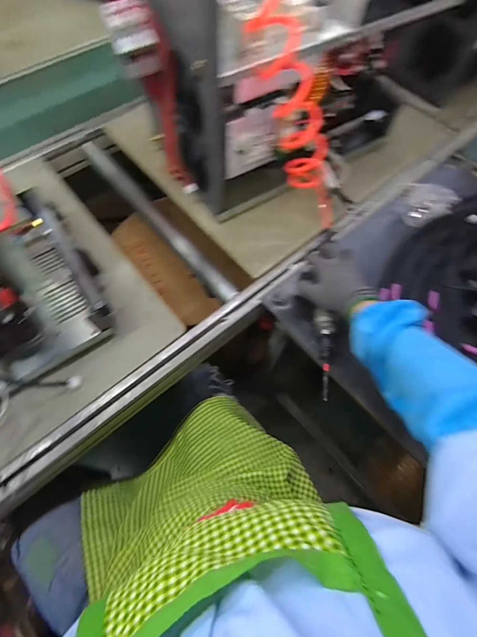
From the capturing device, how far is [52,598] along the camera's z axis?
0.460 meters

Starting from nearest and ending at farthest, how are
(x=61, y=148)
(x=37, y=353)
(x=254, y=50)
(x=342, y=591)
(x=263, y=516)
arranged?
(x=342, y=591)
(x=263, y=516)
(x=254, y=50)
(x=37, y=353)
(x=61, y=148)

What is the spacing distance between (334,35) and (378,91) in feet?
1.079

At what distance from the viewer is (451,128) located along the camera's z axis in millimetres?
829

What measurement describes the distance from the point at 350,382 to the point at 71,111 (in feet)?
3.750

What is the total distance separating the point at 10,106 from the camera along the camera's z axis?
85.5cm

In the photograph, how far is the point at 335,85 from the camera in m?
0.566

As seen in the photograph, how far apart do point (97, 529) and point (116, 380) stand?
0.870ft

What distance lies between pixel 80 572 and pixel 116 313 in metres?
0.432

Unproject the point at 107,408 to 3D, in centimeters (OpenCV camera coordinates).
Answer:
(-22.1, 15.1, 50.6)

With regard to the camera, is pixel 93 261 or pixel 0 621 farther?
pixel 0 621

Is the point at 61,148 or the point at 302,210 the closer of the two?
the point at 302,210

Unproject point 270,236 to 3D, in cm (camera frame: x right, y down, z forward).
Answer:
(6.7, -17.1, 64.1)

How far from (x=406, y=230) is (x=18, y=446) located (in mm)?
828

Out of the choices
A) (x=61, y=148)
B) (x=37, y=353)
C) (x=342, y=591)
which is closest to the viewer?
(x=342, y=591)

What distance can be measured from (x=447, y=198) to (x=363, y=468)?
829 millimetres

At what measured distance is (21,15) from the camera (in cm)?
116.6

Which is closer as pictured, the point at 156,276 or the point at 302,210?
the point at 302,210

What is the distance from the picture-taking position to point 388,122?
2.448ft

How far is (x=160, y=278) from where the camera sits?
0.821 metres

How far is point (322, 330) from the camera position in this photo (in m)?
0.532

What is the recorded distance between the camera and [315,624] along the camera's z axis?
0.171 meters

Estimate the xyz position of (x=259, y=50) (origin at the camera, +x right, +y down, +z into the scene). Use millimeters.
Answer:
(29, -383, 441)
